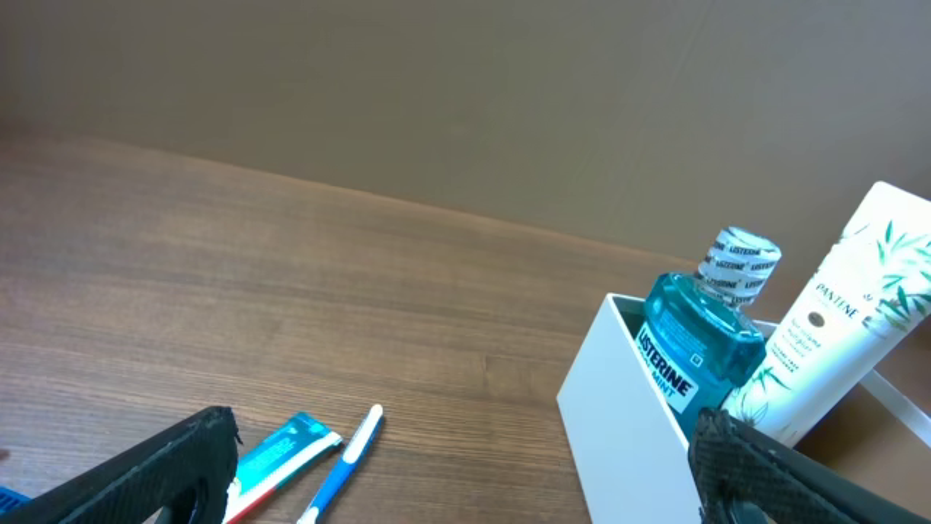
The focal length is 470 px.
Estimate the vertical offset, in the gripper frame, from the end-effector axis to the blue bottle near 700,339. 0.077 meters down
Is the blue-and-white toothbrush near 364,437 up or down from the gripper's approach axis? down
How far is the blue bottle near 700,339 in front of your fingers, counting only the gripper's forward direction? 0.139 meters
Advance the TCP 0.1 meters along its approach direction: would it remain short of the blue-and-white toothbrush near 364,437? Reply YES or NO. YES
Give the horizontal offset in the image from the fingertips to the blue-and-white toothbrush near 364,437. 0.060 meters to the left
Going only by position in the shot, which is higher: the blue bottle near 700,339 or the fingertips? the blue bottle near 700,339
